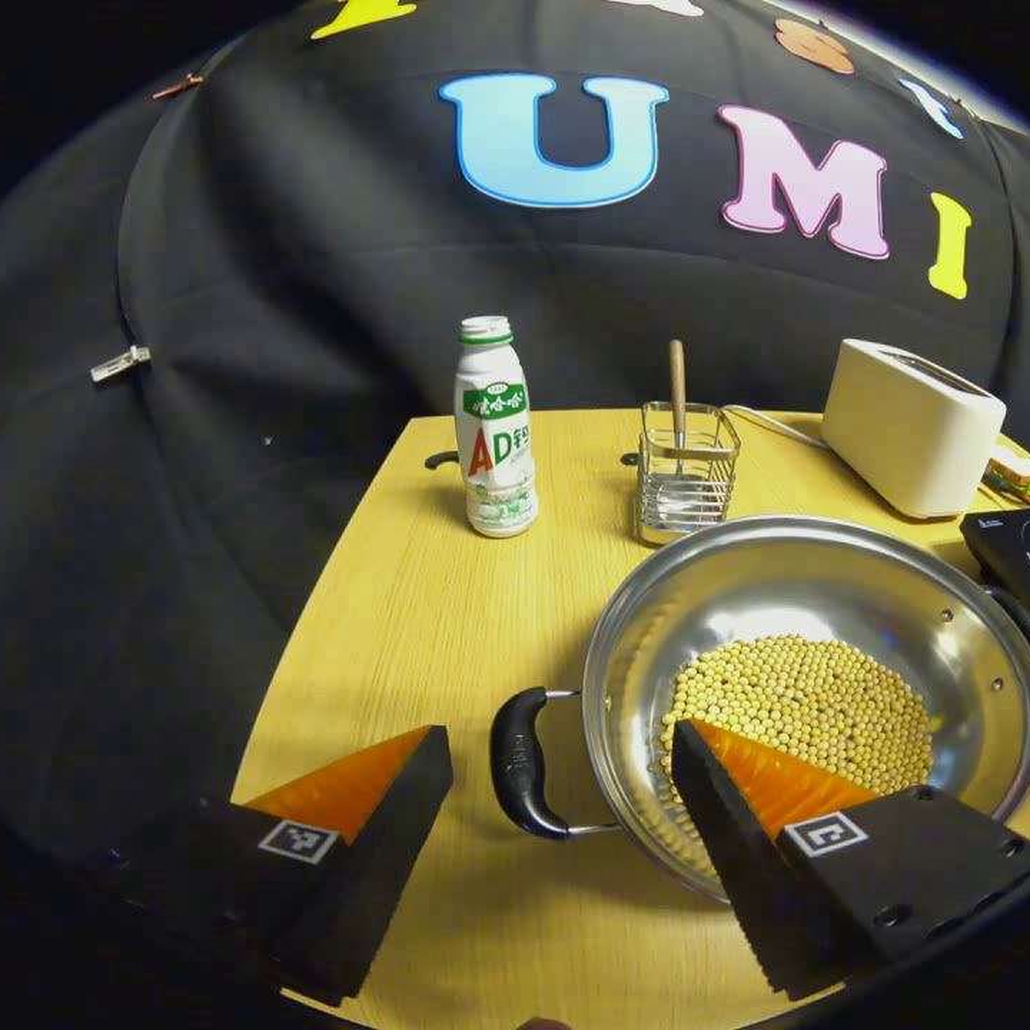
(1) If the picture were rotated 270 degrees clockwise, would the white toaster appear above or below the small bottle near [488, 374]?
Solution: Above.
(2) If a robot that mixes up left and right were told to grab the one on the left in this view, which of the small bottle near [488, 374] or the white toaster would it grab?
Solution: The white toaster.
